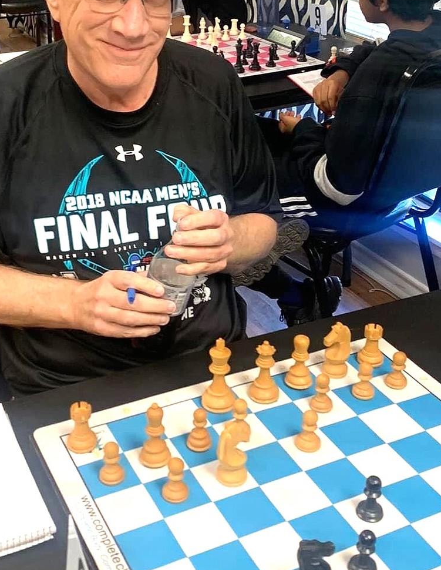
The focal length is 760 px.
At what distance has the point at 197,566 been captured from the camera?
806 millimetres

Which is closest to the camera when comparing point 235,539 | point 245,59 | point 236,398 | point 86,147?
point 235,539

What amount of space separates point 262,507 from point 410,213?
1882 mm

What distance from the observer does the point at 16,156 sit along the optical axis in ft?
4.15

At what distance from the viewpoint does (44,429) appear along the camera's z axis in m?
1.01

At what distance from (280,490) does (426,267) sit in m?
1.98

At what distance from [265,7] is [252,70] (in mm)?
883

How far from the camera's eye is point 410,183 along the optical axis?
7.69 ft

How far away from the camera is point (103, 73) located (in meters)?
1.23

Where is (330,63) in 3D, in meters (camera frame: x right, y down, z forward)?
(0.42, -0.83, 2.86)

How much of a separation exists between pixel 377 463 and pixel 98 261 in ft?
1.96

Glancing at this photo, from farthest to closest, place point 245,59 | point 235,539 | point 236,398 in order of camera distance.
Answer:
point 245,59, point 236,398, point 235,539

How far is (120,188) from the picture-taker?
4.30 feet

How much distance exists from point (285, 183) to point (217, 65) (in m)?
1.19

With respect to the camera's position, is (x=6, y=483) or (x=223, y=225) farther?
(x=223, y=225)

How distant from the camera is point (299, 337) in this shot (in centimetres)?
113

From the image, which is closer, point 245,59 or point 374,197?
point 374,197

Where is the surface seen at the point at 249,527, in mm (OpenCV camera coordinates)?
(33, 280, 865)

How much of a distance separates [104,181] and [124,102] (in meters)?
0.14

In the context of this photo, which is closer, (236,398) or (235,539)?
(235,539)

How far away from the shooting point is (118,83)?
123cm

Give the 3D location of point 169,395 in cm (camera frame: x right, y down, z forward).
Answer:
(-7, 16, 109)

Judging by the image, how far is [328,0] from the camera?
3.53 m
